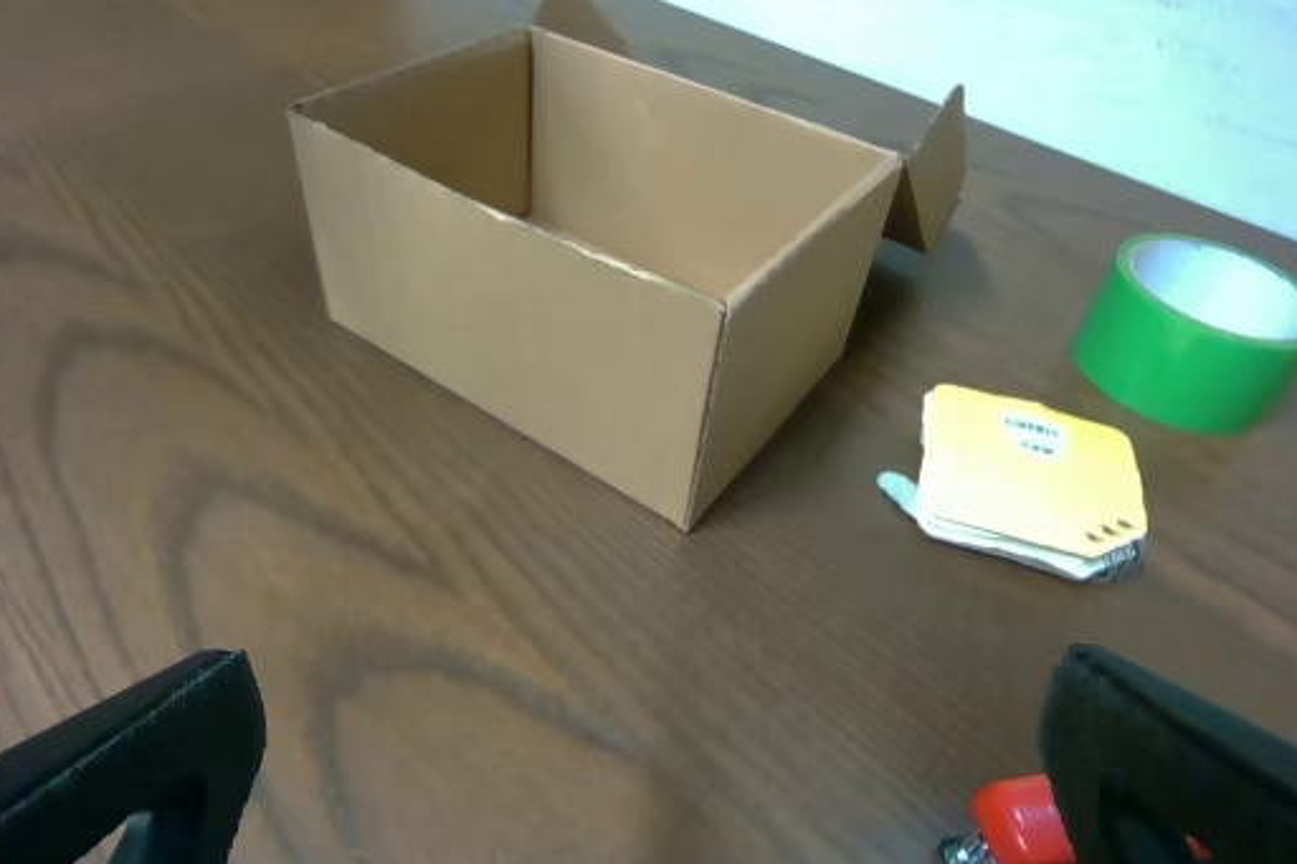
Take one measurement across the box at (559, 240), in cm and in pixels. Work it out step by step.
True span ≈ 16.7 cm
Opposite edges: (466, 396), (660, 72)
Span in pixels = √((660 − 466)² + (396 − 72)²) = 378 px
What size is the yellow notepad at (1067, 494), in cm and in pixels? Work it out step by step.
True span ≈ 8.0 cm
Opposite edges: (925, 453), (1146, 518)
Span in pixels = √((1146 − 925)² + (518 − 453)²) = 230 px
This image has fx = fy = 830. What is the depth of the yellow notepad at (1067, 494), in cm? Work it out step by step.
Depth = focal length × true span / span in pixels = 830 × 8.0 / 230 = 28.9 cm
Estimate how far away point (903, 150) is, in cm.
55.2
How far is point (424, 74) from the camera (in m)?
0.347
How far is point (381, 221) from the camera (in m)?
0.301
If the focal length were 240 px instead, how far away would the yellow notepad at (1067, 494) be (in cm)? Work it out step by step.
Depth = focal length × true span / span in pixels = 240 × 8.0 / 230 = 8.3 cm
